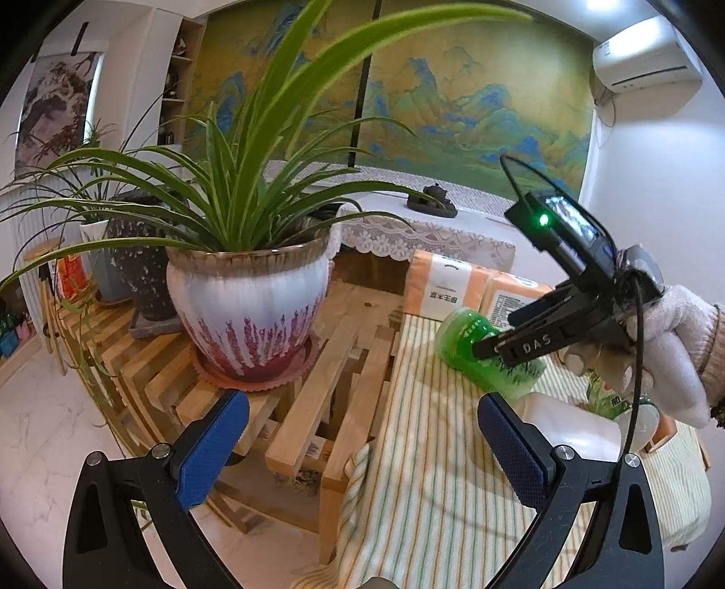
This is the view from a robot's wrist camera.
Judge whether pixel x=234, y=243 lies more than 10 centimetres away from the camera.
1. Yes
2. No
1
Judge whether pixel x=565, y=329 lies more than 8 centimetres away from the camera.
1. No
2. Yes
2
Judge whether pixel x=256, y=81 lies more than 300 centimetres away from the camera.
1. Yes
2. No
2
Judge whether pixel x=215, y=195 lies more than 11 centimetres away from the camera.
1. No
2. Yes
2
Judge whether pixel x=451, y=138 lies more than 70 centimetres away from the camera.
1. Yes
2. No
1
